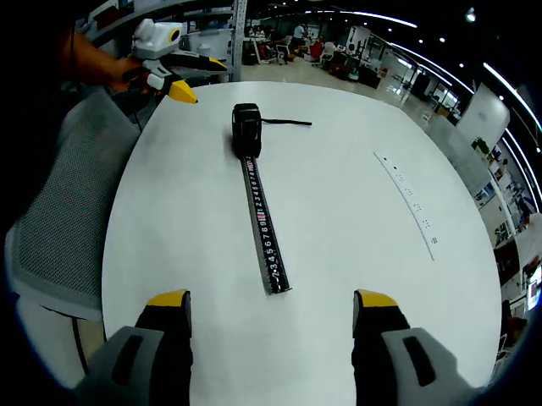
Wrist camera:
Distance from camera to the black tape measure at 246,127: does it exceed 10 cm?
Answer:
yes
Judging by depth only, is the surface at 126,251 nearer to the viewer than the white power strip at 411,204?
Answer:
yes
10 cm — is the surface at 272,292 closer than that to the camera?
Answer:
no
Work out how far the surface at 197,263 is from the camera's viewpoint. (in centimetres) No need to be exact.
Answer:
19 cm
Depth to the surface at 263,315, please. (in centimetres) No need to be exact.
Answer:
17 cm
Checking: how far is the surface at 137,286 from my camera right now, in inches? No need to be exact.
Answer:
6 in
